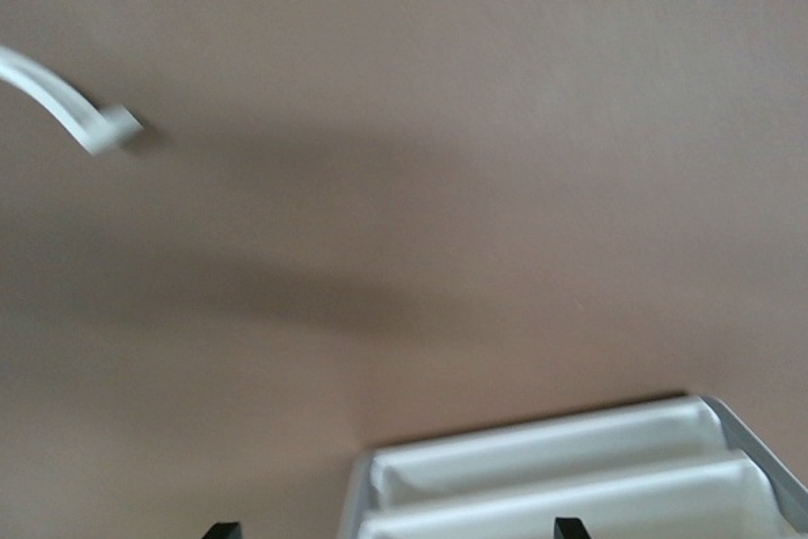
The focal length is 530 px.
> How much further along its pointing direction must the tool tip go to reach the level of the drawer fronts seen at [539, 469]? Tell me briefly.
Looks like 22.5cm.
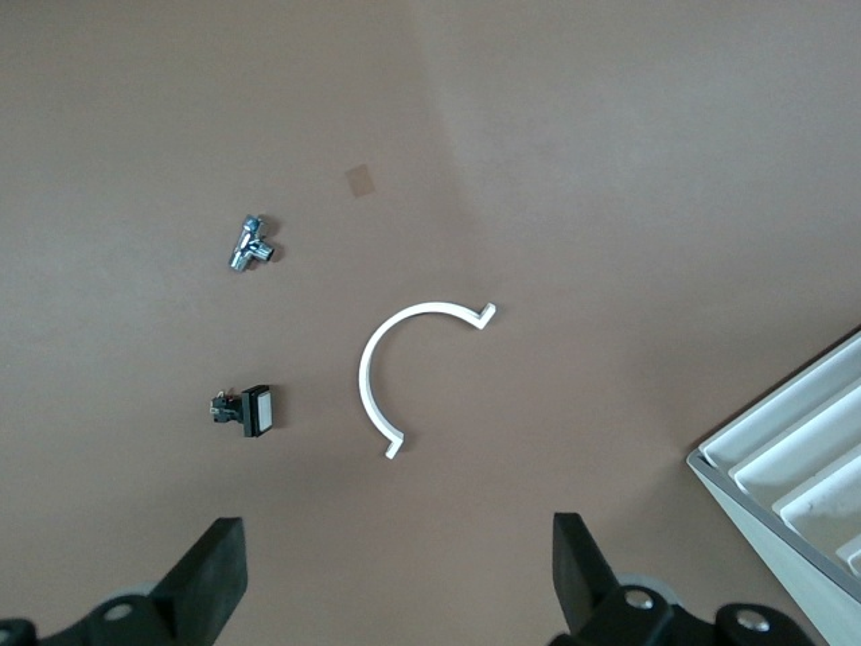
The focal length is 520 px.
> How much further along its pointing direction must the tool tip go to reach the level of the curved strip seen at [366, 372]? Tell me briefly.
Looks like 39.7cm.
